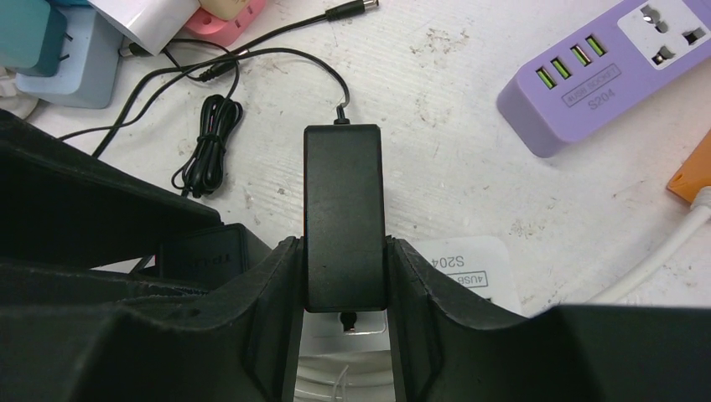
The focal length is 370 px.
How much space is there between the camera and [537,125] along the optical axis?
19.2cm

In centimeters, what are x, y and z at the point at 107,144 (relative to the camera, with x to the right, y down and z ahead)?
(-16.1, -3.7, 23.6)

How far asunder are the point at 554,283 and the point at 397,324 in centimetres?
13.0

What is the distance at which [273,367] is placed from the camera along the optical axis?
0.279 ft

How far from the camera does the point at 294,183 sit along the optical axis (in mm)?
220

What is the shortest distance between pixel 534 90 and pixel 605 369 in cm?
18.7

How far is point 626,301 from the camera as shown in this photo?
19.1 centimetres

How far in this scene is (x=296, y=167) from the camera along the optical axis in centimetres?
22.2

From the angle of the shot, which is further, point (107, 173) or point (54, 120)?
point (54, 120)

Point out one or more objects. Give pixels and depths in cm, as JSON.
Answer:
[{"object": "long black adapter plug", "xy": [345, 209], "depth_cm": 13.3}, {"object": "white power strip", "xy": [457, 266], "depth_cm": 18.8}]

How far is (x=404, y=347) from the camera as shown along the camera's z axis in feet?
0.31

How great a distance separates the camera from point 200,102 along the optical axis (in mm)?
238

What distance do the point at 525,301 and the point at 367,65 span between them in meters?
0.17

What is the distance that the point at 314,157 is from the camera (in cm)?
13.7

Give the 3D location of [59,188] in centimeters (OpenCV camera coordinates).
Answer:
(-8.6, -0.4, 10.6)

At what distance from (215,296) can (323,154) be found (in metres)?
0.07

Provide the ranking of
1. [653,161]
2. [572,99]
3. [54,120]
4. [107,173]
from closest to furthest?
[107,173] < [572,99] < [653,161] < [54,120]

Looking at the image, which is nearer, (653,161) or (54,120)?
(653,161)
